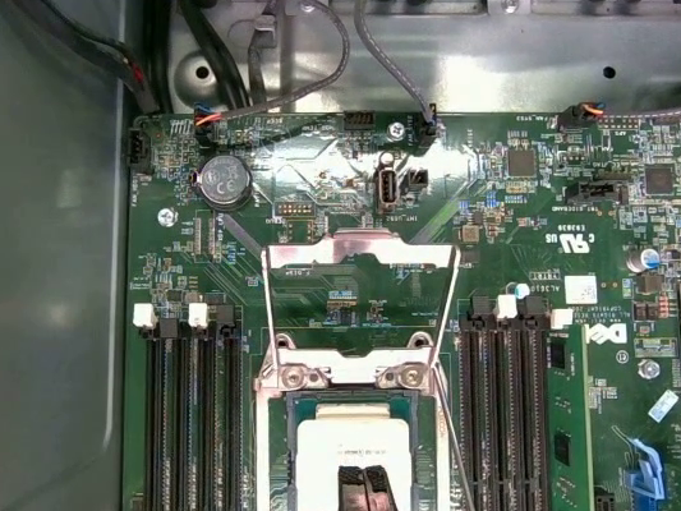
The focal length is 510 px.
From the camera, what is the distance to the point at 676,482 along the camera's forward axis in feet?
0.59

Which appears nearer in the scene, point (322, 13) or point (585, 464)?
point (585, 464)

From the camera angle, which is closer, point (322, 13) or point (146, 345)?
point (146, 345)

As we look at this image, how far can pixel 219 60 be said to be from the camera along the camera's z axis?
0.23 meters

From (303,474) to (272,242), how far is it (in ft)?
0.30

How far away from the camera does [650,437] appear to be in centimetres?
20.2

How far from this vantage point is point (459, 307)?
204mm

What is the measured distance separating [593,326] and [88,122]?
20.9cm

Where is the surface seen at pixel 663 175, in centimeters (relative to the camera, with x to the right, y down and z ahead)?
(13.5, -3.3, 21.5)

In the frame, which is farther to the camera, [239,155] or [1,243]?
[239,155]

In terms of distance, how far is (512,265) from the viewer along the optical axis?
20.9 cm

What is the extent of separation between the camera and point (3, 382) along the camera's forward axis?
0.12m

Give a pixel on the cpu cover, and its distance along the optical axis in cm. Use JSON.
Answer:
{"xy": [362, 245], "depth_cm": 15.3}

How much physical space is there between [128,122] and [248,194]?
0.06 metres

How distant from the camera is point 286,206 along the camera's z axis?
0.683ft

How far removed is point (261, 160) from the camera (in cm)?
21.0

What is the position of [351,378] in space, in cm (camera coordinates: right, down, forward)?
(0.4, 4.8, 19.5)

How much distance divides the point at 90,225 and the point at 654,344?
224 mm
